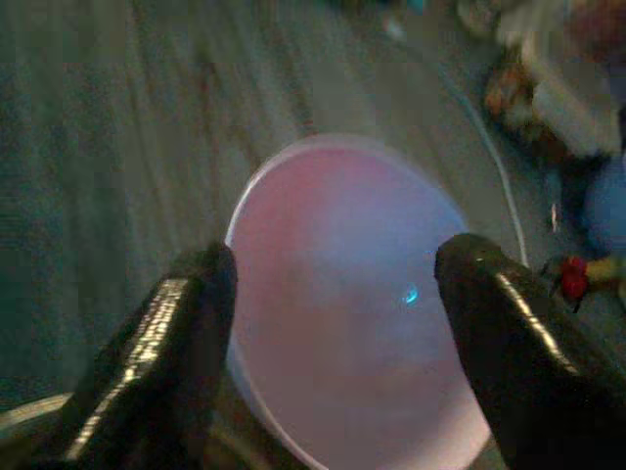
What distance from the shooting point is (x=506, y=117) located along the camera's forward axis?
376mm

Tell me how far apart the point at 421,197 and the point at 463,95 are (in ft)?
0.770

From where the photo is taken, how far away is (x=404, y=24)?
1.205ft

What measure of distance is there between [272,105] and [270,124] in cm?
1.6

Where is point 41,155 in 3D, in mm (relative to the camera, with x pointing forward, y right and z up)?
(171, -117, 32)

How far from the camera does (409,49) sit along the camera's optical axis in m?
0.357

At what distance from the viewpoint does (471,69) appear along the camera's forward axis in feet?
1.313

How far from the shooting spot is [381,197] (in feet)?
0.618

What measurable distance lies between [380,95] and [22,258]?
0.257m

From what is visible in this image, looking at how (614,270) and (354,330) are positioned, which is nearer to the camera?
(354,330)

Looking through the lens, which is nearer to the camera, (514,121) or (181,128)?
(181,128)

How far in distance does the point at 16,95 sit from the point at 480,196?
0.312 meters

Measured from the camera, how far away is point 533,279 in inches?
2.84

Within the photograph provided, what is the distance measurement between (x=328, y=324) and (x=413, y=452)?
63 mm

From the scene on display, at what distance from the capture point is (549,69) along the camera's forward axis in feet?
1.091

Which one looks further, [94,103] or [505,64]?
[505,64]

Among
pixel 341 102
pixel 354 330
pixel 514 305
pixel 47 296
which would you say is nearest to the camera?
pixel 514 305

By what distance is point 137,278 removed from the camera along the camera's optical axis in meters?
0.172

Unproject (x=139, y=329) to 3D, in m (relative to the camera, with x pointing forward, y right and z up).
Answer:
(0.063, -0.028, -0.016)

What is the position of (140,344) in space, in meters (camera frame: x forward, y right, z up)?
(0.061, -0.026, -0.018)

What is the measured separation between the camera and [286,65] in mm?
270

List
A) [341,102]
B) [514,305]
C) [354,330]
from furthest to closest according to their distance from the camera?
1. [341,102]
2. [354,330]
3. [514,305]

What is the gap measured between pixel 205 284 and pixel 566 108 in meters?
0.370
